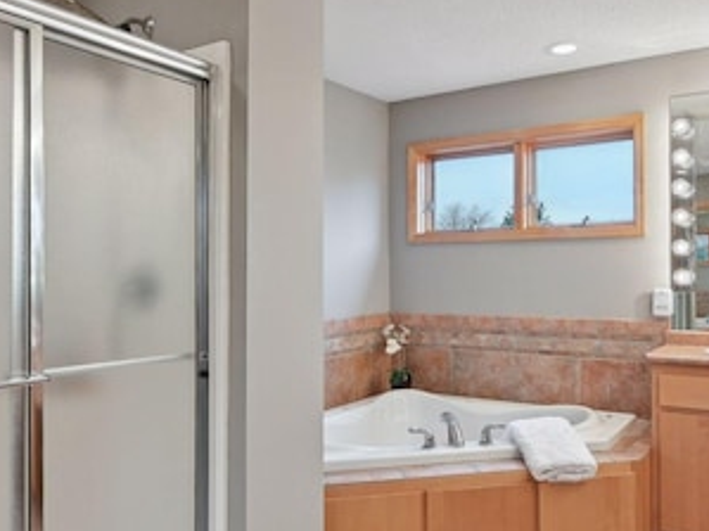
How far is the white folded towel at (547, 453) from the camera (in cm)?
262.8
